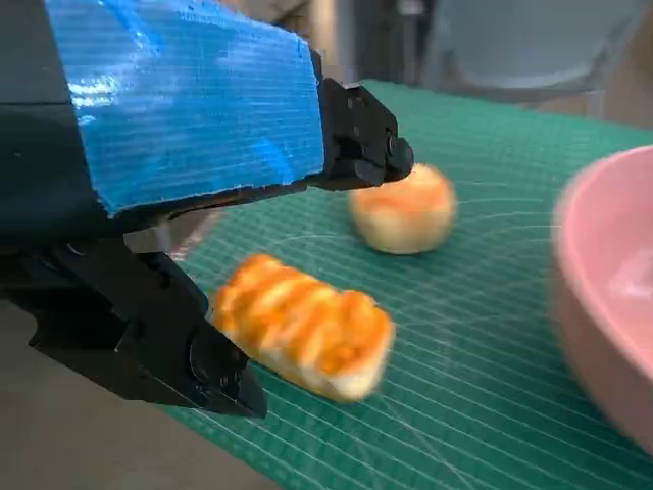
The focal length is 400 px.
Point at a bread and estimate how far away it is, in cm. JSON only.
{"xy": [324, 337], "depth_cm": 21.5}
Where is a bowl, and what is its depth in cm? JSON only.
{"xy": [602, 291], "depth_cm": 25.1}
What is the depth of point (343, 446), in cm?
21.4
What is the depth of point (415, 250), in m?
0.293
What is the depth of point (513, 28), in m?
0.849
